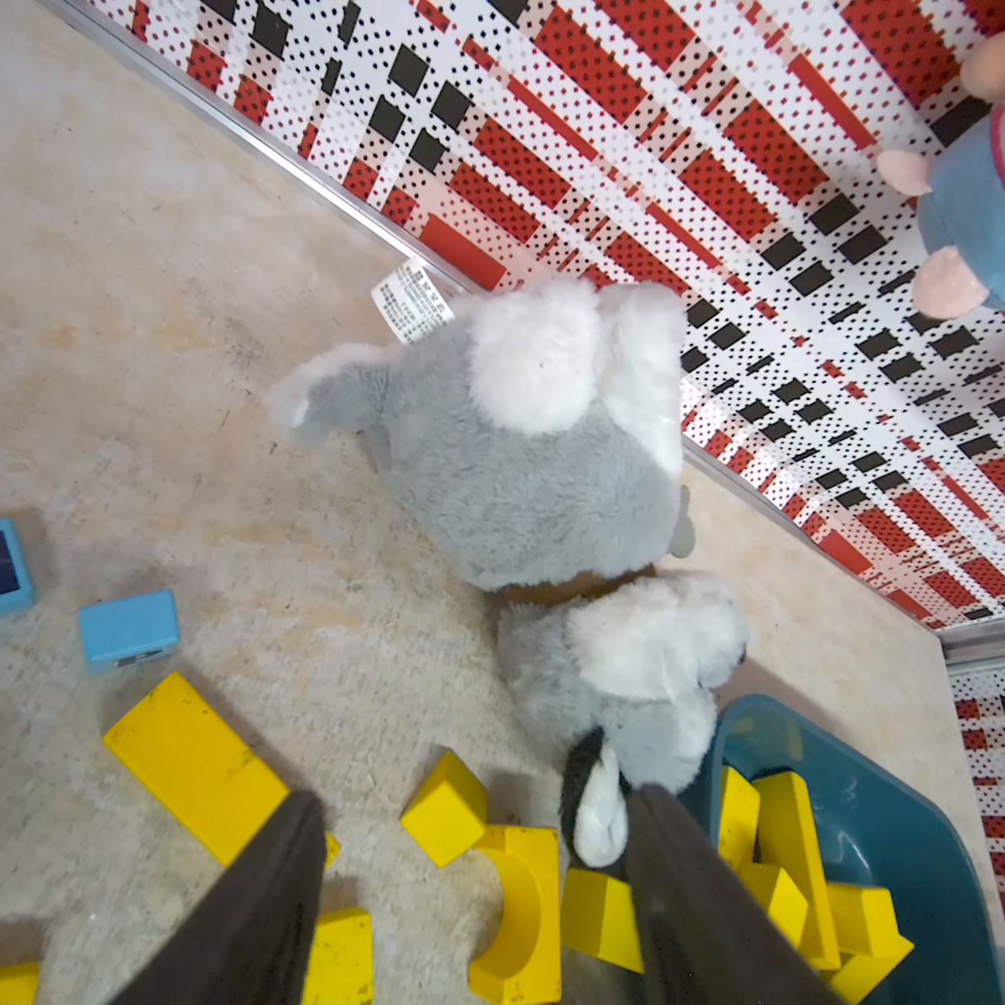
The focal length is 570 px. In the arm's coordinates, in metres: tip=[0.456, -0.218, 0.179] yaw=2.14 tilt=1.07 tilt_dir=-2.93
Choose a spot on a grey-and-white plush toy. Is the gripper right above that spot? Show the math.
Grey-and-white plush toy: at (532, 454)
Going straight down, the gripper lands at: (242, 822)
Error right in the image: about 0.070 m
Error up in the image: about 0.126 m
Image right, in the arm's axes = (cos(yaw), sin(yaw)) = (cos(2.14), sin(2.14)) = (-0.539, 0.842)
Image up, in the arm's axes = (-sin(yaw), cos(yaw)) = (-0.842, -0.539)
Move = error right * image right + error up * image up = 0.070 * (-0.539, 0.842) + 0.126 * (-0.842, -0.539) = (-0.144, -0.009) m
New position = tip + move = (0.456, -0.218) + (-0.144, -0.009) = (0.312, -0.227) m
Distance to move = sqrt((-0.144)^2 + (-0.009)^2) = 0.144 m
Lined up (within 0.02 m)? 0.144 >= 0.02, so no
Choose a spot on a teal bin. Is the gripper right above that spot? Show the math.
Teal bin: at (878, 825)
Going straight down, the gripper lands at: (242, 822)
Error right in the image: about 0.398 m
Error up in the image: about -0.001 m
Image right, in the arm's axes = (cos(yaw), sin(yaw)) = (cos(2.14), sin(2.14)) = (-0.539, 0.842)
Image up, in the arm's axes = (-sin(yaw), cos(yaw)) = (-0.842, -0.539)
Move = error right * image right + error up * image up = 0.398 * (-0.539, 0.842) + (-0.001) * (-0.842, -0.539) = (-0.214, 0.336) m
New position = tip + move = (0.456, -0.218) + (-0.214, 0.336) = (0.242, 0.118) m
Distance to move = sqrt((-0.214)^2 + 0.336^2) = 0.398 m
Lined up (within 0.02 m)? 0.398 >= 0.02, so no
